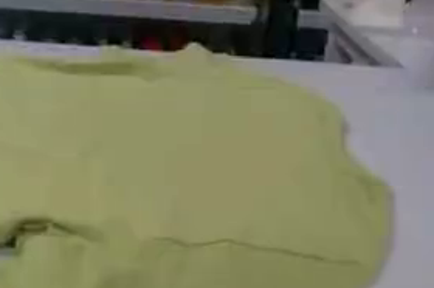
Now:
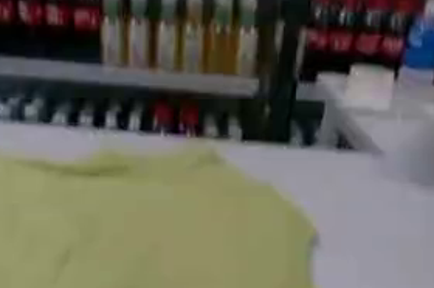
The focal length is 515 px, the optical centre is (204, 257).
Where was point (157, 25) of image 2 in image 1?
out of view
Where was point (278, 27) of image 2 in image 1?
out of view
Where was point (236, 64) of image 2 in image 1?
out of view
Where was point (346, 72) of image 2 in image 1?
out of view
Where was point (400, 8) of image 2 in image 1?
out of view
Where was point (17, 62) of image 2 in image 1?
out of view
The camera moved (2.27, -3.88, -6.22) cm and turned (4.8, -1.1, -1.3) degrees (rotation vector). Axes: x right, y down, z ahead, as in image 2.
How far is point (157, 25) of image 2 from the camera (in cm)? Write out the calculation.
Same point in image 1: out of view, so can't triangulate
Estimated depth ≈ 134.2 cm
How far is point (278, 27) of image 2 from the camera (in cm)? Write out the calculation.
Same point in image 1: out of view, so can't triangulate
Estimated depth ≈ 125.2 cm
